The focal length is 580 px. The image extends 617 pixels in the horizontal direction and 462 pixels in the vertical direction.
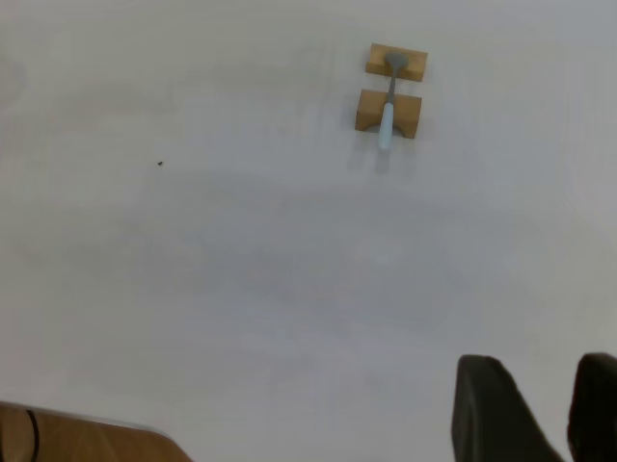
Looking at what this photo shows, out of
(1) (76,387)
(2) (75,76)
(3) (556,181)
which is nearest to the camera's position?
(1) (76,387)

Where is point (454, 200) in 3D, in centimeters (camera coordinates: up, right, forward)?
(3.3, 14.1, 55.1)

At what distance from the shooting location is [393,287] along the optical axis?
507mm

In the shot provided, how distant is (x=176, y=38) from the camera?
0.652m

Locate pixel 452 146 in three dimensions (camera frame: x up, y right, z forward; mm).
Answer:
(89, 147, 581)

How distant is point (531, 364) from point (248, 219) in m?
0.270

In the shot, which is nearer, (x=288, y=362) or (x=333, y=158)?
(x=288, y=362)

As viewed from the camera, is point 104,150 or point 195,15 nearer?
point 104,150

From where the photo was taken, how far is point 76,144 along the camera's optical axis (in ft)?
1.904

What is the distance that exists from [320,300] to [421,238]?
0.111 meters

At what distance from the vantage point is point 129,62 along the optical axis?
63.4 centimetres

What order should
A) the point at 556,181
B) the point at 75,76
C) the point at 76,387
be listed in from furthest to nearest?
the point at 75,76
the point at 556,181
the point at 76,387

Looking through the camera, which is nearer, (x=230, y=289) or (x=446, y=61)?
(x=230, y=289)

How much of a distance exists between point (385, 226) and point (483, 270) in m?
0.094

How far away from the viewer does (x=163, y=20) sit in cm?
66.5

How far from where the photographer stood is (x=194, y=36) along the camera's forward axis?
0.655m

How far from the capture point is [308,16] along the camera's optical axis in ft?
2.198

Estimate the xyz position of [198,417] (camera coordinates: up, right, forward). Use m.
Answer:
(-0.140, -0.081, 0.453)

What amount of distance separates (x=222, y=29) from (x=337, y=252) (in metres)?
0.307

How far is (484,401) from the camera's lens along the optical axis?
102mm

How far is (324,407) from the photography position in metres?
0.457

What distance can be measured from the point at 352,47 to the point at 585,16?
10.68 inches

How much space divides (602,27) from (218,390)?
22.58 inches
